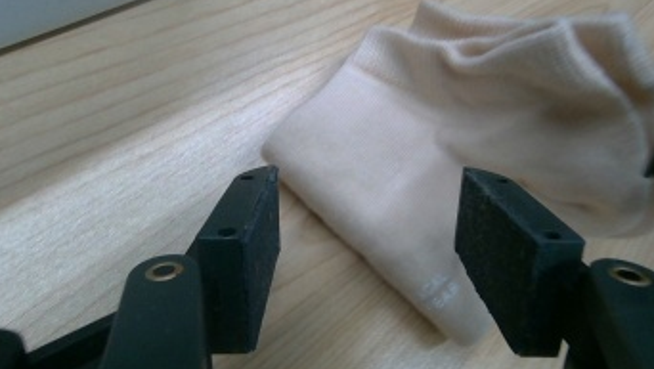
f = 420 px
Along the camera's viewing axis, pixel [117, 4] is 13.2 centimeters out.
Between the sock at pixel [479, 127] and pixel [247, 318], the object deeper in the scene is the sock at pixel [479, 127].
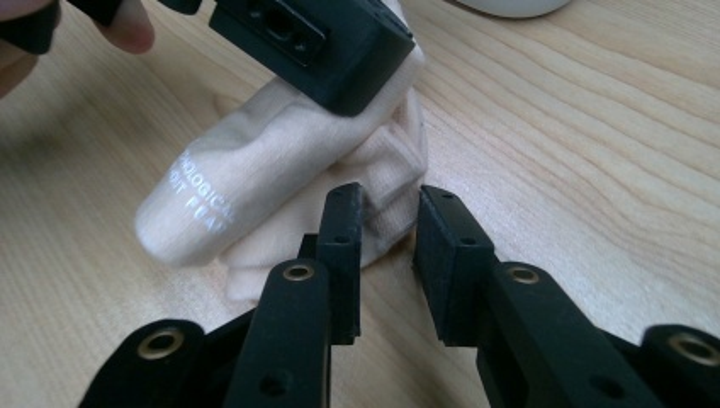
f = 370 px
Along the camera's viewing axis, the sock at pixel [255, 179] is 9.0 centimeters out.
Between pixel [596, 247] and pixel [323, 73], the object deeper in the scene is pixel [596, 247].
